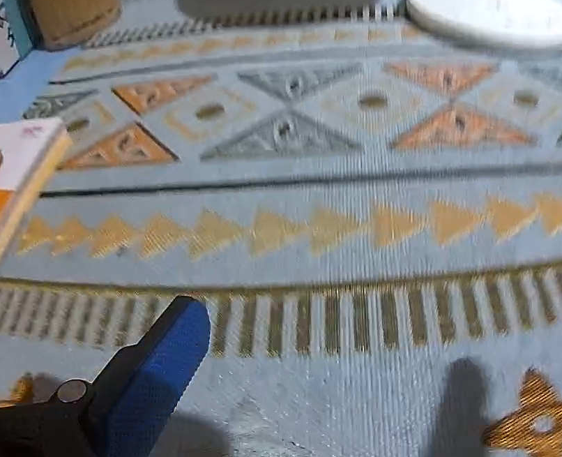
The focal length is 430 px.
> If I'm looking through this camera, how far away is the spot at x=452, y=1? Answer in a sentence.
The camera sees the spot at x=452, y=1 at a depth of 29.5 cm.
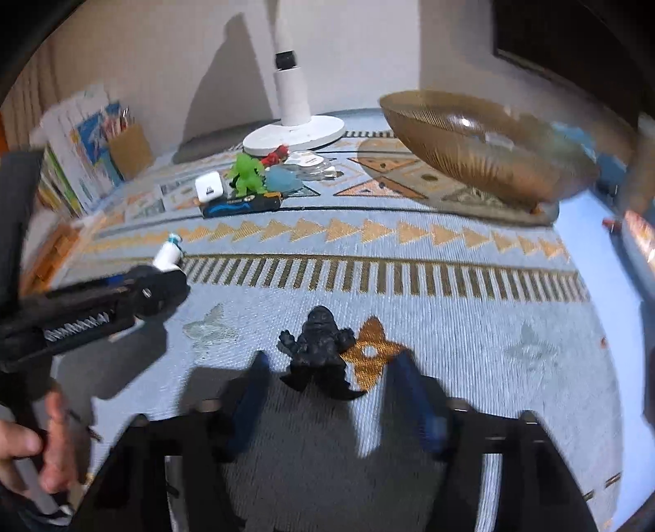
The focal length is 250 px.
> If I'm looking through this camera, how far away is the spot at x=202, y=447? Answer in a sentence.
The camera sees the spot at x=202, y=447 at a depth of 5.1 cm.
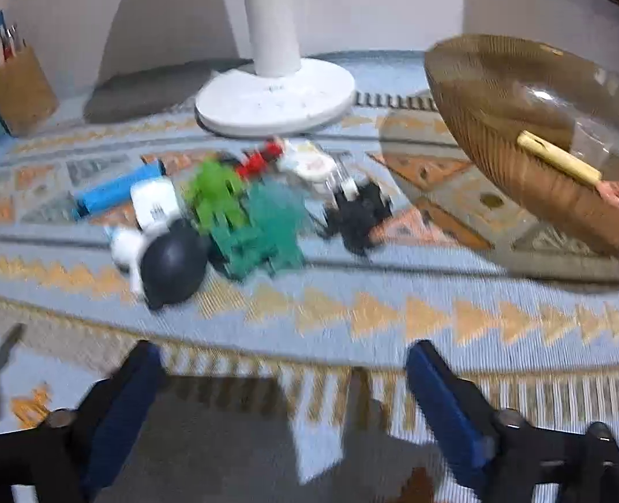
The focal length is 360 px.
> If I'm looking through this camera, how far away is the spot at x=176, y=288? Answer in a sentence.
The camera sees the spot at x=176, y=288 at a depth of 17.1 cm.
